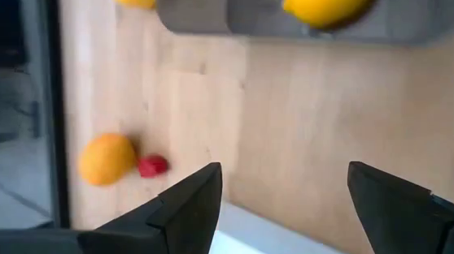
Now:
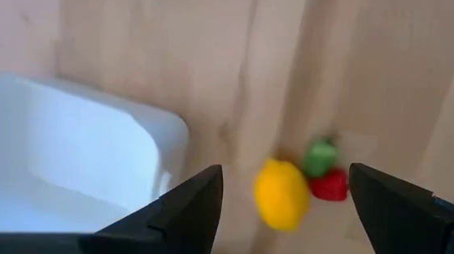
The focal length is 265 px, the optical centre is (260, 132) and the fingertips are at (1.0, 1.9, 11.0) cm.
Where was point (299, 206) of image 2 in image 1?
out of view
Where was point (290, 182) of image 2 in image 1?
out of view
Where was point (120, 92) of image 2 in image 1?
[292, 225]
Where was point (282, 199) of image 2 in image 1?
out of view
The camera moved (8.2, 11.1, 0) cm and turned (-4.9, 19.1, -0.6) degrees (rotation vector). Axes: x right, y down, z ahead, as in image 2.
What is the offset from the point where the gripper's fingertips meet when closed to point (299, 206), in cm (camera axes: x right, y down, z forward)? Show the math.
Match in image 1: out of view, so can't triangulate
Depth by eye: about 23.2 cm
Right of the camera = (x - centre x) * depth / focal length = (299 - 260) * 23.2 / 265 = 3.4 cm
Down from the camera = (y - centre y) * depth / focal length = (206 - 132) * 23.2 / 265 = 6.5 cm
Offset = (right, down, depth) - fingertips = (3.4, 6.5, 23.2) - (1.0, 1.9, 11.0) = (2.4, 4.6, 12.2) cm
Between the fingers? no
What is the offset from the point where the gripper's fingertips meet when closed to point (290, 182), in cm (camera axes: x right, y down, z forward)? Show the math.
Match in image 1: out of view, so can't triangulate
Depth by eye: about 22.8 cm
Right of the camera = (x - centre x) * depth / focal length = (290 - 260) * 22.8 / 265 = 2.6 cm
Down from the camera = (y - centre y) * depth / focal length = (182 - 132) * 22.8 / 265 = 4.3 cm
Offset = (right, down, depth) - fingertips = (2.6, 4.3, 22.8) - (1.0, 1.9, 11.0) = (1.6, 2.4, 11.8) cm
Between the fingers? no
